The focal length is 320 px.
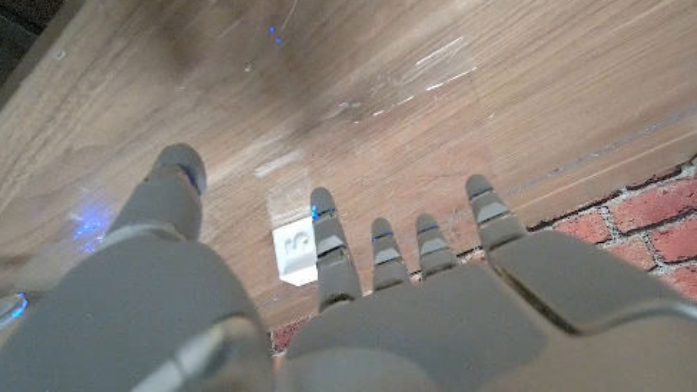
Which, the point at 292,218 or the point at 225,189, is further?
the point at 292,218

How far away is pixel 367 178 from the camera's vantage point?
1.051 ft

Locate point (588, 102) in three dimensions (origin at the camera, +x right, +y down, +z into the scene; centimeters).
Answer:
(23.3, -8.3, 31.1)

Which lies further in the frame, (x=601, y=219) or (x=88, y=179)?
(x=601, y=219)

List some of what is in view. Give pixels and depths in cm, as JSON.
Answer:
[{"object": "small box", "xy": [294, 249], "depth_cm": 34.5}]

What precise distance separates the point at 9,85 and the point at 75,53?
4.9 cm

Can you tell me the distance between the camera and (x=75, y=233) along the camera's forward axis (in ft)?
0.881

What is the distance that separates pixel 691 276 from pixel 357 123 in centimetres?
68.5

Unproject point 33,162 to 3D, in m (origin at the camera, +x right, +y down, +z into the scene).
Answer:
(-0.191, -0.018, 0.195)

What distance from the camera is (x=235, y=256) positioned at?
0.398 meters

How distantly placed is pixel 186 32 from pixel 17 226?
21.4 cm

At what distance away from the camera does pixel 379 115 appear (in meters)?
0.244

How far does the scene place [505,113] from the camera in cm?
28.8

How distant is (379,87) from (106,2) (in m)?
0.148

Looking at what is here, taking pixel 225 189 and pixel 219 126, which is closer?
pixel 219 126

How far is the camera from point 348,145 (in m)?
0.266

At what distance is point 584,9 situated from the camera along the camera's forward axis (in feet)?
0.686

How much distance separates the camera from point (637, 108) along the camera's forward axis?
34.6cm
